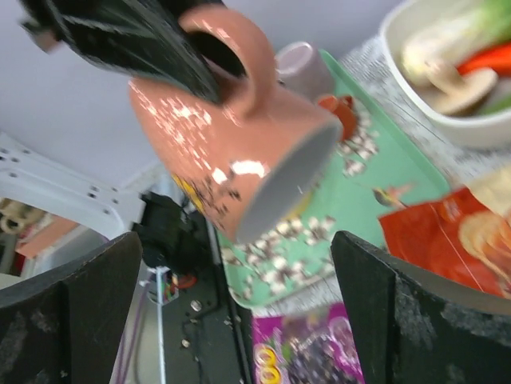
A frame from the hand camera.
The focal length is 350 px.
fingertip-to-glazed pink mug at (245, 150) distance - 3.8 cm
